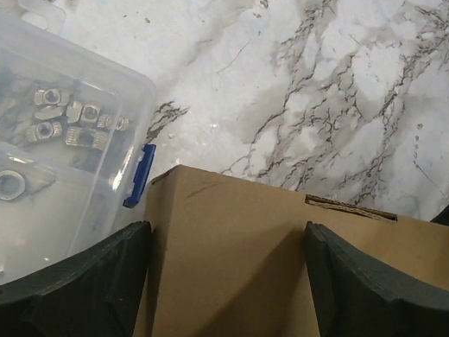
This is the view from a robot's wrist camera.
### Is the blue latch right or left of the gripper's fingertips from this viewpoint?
Left.

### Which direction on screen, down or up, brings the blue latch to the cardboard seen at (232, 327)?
Down.

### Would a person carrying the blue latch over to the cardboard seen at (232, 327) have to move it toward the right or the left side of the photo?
Right.

